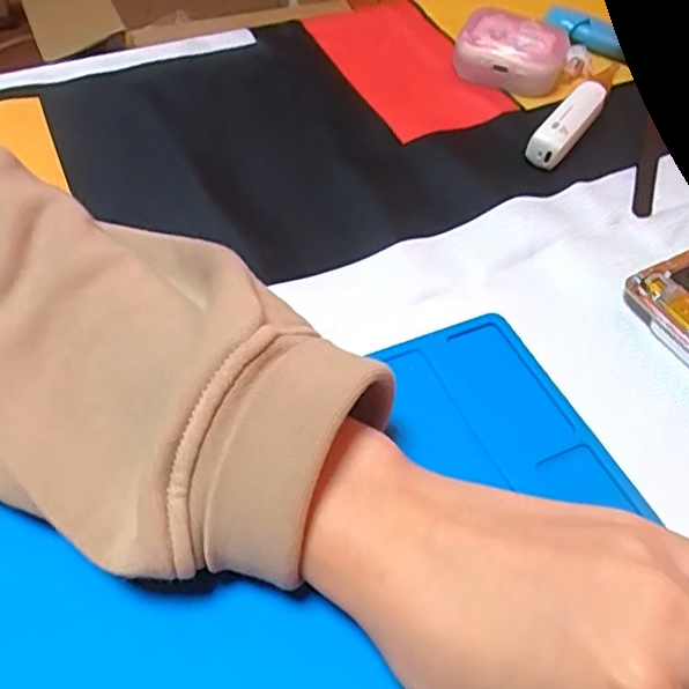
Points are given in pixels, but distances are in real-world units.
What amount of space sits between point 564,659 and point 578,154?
29.3 cm

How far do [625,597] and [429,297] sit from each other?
16.7 centimetres

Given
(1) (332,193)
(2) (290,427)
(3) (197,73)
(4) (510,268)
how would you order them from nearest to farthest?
(2) (290,427) → (4) (510,268) → (1) (332,193) → (3) (197,73)

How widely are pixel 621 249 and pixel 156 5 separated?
0.927m

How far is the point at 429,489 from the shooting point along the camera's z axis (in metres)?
0.195

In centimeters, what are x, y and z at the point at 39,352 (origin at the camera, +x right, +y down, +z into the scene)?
(-9.4, 0.2, 20.3)

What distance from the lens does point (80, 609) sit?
0.670 ft

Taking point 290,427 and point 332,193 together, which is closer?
point 290,427

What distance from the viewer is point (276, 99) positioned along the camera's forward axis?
15.03 inches

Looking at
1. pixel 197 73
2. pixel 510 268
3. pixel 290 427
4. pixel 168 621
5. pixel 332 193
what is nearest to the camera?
pixel 290 427

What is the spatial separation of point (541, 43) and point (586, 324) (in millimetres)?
198

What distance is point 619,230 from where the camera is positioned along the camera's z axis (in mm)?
328

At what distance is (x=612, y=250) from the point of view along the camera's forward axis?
31.8 cm

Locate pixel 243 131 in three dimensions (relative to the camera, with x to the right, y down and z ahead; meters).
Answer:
(-0.055, -0.116, 0.357)

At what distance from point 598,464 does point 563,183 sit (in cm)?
16.7

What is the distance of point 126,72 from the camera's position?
15.65 inches

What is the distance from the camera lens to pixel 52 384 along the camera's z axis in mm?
201

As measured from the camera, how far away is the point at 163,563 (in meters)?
0.185

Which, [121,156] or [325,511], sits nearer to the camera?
[325,511]

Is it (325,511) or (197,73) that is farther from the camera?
(197,73)

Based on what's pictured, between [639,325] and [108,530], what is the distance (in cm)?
23.2

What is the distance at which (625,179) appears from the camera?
0.353 meters

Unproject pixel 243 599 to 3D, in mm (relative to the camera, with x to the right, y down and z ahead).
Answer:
(-32, 81, 209)
